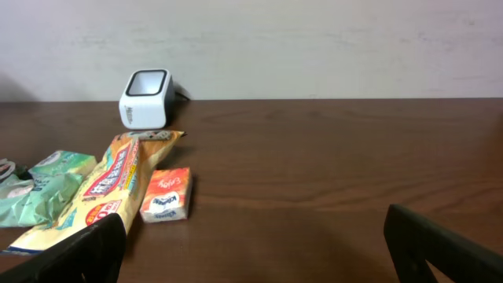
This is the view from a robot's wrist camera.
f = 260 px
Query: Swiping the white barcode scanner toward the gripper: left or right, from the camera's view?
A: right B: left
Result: A
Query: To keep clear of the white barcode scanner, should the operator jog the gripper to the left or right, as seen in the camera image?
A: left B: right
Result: B
